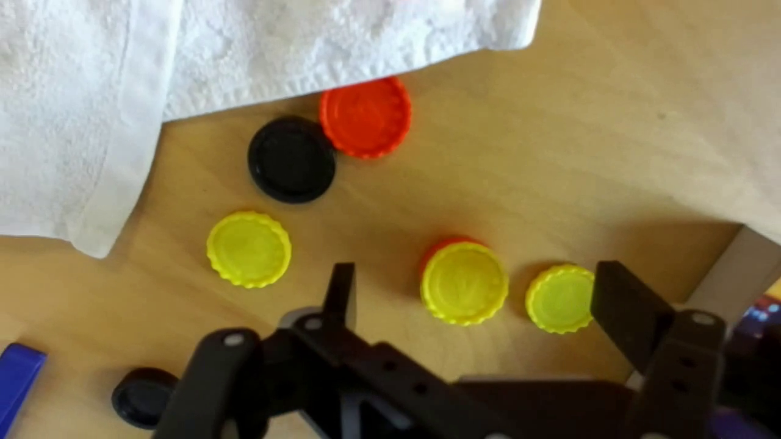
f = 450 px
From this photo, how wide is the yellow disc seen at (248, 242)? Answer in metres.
0.033 metres, roughly.
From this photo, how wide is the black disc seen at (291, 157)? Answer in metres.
0.031 metres, roughly.
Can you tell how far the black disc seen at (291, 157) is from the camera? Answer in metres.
0.161 metres from the camera.
